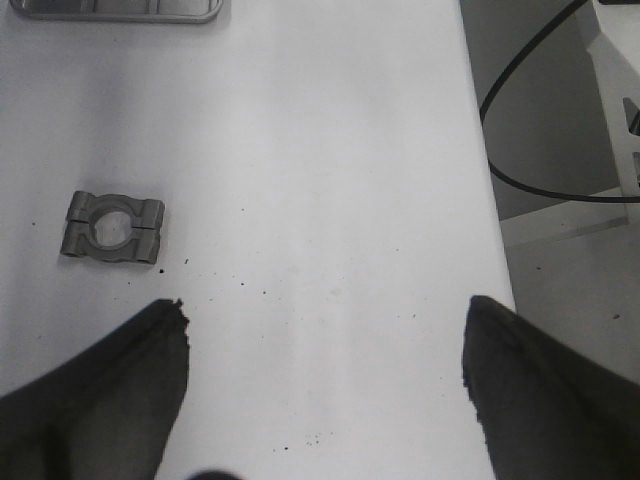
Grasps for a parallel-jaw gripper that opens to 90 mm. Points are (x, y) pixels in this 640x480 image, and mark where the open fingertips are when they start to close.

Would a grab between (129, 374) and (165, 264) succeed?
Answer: No

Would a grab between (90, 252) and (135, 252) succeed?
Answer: No

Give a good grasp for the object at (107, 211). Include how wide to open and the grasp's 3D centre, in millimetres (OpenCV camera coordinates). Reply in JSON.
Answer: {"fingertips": [[106, 282], [125, 181]], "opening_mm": 64, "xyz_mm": [-123, 7, 297]}

